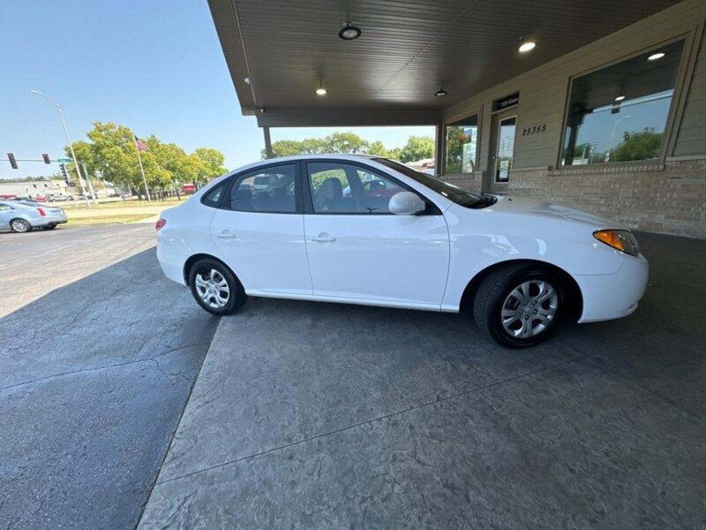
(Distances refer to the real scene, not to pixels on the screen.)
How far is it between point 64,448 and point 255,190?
7.52 feet

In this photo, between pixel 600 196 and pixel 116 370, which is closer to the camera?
pixel 116 370

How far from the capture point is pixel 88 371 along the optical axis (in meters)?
2.53

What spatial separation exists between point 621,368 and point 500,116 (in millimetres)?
9611

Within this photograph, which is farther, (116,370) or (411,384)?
(116,370)

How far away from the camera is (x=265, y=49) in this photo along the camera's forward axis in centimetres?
658

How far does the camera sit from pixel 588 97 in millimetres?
6891

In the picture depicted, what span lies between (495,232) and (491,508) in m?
1.66

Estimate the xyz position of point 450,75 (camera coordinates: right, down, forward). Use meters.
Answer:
(2.71, -5.25, 8.39)

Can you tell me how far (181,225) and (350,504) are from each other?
293 cm

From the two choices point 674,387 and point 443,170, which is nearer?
point 674,387

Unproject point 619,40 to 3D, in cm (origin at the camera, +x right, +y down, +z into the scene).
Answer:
(530, -445, 602)

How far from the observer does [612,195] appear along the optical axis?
6516mm

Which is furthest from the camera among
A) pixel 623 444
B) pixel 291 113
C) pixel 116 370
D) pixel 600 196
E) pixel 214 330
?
pixel 291 113

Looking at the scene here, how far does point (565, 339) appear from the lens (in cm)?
255

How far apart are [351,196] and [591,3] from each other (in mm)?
5973

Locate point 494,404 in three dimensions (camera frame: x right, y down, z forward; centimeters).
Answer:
(89, 88, 191)

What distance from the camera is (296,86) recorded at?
9.19m

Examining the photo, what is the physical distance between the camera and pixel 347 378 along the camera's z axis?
223 cm

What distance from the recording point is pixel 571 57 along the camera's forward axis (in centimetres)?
695

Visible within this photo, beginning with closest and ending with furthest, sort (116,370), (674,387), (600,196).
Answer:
(674,387) < (116,370) < (600,196)

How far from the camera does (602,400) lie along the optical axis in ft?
6.19

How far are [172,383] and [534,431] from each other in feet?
8.15
